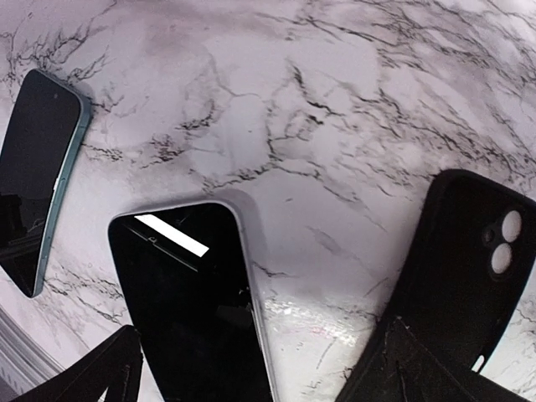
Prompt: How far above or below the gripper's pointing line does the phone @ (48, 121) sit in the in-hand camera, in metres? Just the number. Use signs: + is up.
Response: +0.071

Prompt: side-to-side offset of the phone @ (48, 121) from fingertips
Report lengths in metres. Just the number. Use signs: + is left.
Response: +0.121

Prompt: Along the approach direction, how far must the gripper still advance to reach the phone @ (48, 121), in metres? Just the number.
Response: 0.075

